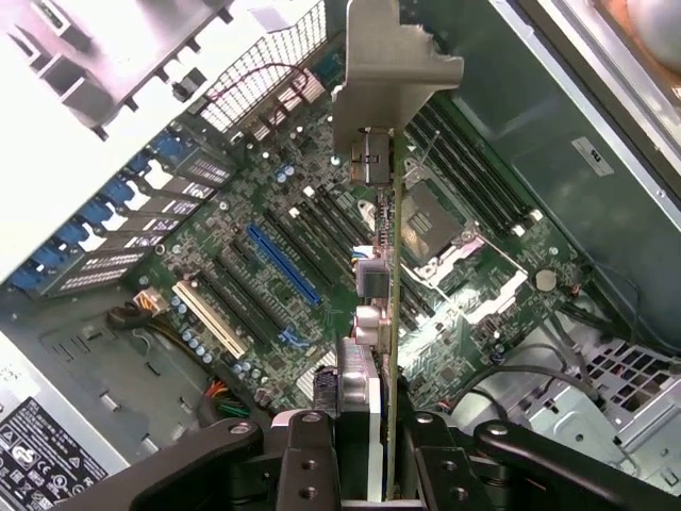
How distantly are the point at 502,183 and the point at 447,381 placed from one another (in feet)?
0.608

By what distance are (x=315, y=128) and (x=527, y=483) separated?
1.076 ft

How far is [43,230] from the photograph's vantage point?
227 mm

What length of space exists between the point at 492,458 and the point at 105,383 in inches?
10.26

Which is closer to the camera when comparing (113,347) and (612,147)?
(612,147)

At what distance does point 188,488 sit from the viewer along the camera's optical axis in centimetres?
8.5

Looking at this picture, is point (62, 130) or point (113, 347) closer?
point (113, 347)

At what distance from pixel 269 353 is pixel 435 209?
198 millimetres

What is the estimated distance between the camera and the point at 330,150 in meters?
0.371

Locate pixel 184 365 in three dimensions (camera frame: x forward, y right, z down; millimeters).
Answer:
(366, -136, 92)

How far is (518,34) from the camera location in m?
0.222

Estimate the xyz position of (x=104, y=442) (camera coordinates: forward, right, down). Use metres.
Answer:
(0.240, -0.136, 0.105)

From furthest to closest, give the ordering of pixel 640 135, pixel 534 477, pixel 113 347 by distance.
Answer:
1. pixel 113 347
2. pixel 640 135
3. pixel 534 477

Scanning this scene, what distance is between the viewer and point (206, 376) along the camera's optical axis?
38.0cm

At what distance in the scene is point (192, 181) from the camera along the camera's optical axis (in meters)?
0.307

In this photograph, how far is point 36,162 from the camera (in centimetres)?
38.7

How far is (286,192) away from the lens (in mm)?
373
